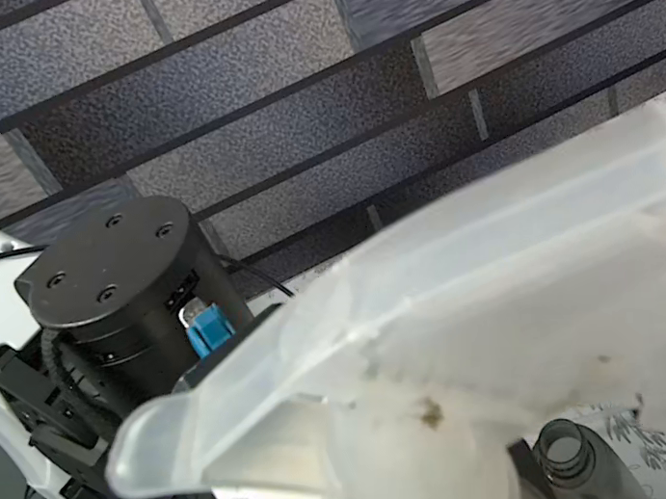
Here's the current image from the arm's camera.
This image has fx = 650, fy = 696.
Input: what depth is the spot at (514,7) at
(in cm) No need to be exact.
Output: 71
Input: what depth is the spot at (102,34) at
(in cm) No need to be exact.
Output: 64
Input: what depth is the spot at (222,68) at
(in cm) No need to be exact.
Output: 68
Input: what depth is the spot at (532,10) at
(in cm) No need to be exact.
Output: 72
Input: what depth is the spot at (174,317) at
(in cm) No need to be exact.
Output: 22
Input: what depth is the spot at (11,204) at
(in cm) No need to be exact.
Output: 72
